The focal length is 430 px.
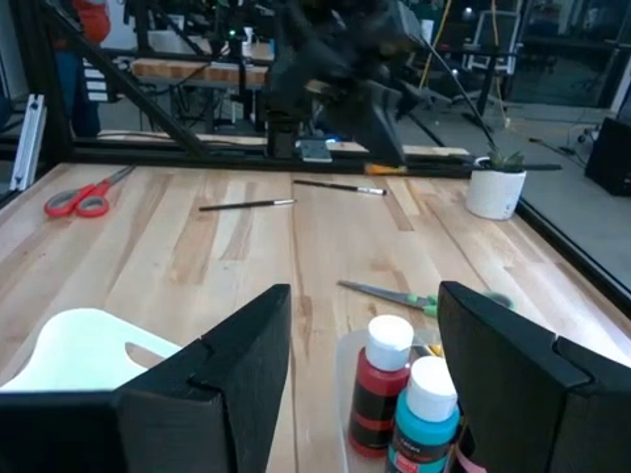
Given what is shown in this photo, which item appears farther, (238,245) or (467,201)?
(467,201)

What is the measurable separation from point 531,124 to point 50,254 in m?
5.277

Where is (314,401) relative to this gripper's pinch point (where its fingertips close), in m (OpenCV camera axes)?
(-0.016, 0.108, 0.219)

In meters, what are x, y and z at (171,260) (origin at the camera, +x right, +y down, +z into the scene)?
(-0.159, 0.027, 0.483)

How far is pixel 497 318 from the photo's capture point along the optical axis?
0.082 m

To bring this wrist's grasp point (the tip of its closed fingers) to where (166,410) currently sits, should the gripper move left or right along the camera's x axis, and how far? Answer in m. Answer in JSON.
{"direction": "left", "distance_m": 0.031}

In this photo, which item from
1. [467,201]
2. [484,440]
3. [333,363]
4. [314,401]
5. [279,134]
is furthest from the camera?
[279,134]

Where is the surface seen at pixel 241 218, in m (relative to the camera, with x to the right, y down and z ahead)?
(-0.098, -0.024, 0.577)

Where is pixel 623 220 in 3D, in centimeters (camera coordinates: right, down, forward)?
(204.9, -10.9, 273.1)

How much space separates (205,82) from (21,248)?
51.69 inches

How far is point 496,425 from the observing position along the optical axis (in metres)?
0.077

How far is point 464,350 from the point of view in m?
0.090

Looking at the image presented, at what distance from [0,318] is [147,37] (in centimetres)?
165.2

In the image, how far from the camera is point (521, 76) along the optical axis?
466.9 centimetres

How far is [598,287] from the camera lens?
480 mm

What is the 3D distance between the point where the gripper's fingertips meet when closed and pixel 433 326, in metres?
0.325

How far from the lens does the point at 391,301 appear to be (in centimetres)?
44.0

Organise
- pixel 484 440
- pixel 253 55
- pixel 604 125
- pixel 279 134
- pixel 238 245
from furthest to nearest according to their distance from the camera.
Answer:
pixel 604 125 → pixel 253 55 → pixel 279 134 → pixel 238 245 → pixel 484 440

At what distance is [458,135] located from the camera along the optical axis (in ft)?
13.463

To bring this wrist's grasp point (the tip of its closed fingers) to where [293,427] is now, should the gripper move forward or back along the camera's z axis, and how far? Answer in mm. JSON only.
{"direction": "forward", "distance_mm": 199}

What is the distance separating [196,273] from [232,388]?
41.7 cm

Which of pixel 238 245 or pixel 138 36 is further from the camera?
pixel 138 36

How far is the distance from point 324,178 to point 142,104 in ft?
1.000

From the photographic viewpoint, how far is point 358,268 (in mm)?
492

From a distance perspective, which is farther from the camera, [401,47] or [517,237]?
[517,237]

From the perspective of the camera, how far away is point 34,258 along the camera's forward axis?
1.534ft

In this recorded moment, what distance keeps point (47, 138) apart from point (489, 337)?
0.775 m
